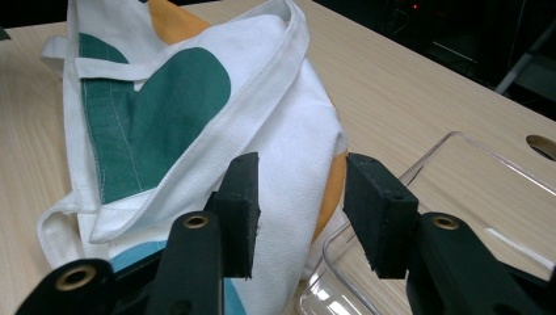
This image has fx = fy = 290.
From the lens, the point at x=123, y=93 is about 26.5 cm away.
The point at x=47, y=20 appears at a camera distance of 41.7 cm.
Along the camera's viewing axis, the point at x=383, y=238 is 7.5 cm out.
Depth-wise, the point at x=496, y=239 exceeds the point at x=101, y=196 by 5.8 cm.
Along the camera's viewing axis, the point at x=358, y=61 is 44.1 cm out.
